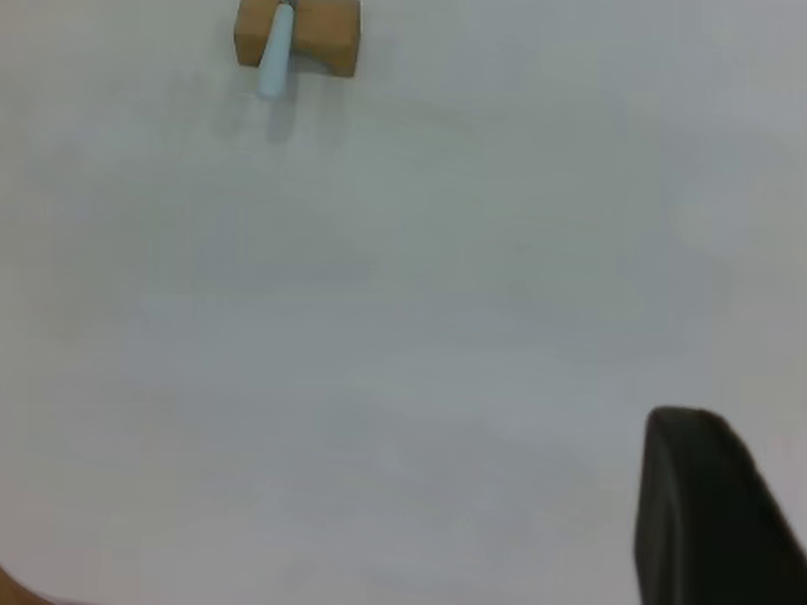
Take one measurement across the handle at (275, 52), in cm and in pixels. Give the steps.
Real span ~ 4.7 cm
Edges: (269, 97), (282, 5)
Apparent span = sqrt((282 - 269)**2 + (97 - 5)**2) = 93 px
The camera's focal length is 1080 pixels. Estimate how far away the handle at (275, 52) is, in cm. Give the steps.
Depth = focal length * real span / apparent span = 1080 * 4.7 / 93 = 54.6 cm
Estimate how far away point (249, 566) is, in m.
0.446
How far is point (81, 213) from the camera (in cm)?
52.2
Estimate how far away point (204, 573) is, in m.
0.444
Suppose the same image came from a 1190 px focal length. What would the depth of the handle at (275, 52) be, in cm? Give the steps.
Depth = focal length * real span / apparent span = 1190 * 4.7 / 93 = 60.1 cm
